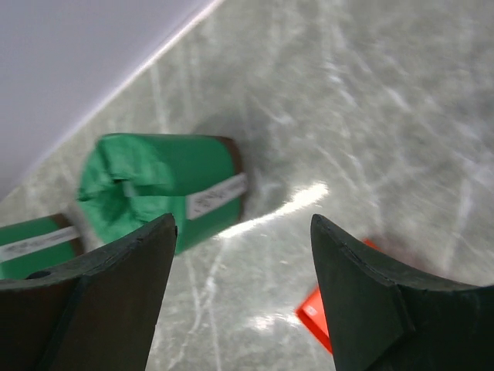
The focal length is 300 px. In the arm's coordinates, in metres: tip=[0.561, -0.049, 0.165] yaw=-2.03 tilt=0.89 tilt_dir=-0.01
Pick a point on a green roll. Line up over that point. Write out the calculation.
Green roll: pixel (140, 177)
Where the gripper would land: (325, 190)
Error right in the image ~ -0.108 m
Error up in the image ~ 0.016 m
Image right, in the arm's axes = (cos(yaw), sin(yaw)) = (cos(-2.03), sin(-2.03)) = (-0.443, -0.896)
Image up, in the arm's axes = (-sin(yaw), cos(yaw)) = (0.896, -0.443)
Move = error right * image right + error up * image up = -0.108 * (-0.443, -0.896) + 0.016 * (0.896, -0.443) = (0.062, 0.090) m
Goal = tip + move = (0.561, -0.049) + (0.062, 0.090) = (0.623, 0.041) m
Distance to move = sqrt(0.062**2 + 0.090**2) = 0.109 m
Lined up to begin with (within 0.02 m)? 0.109 >= 0.02, so no
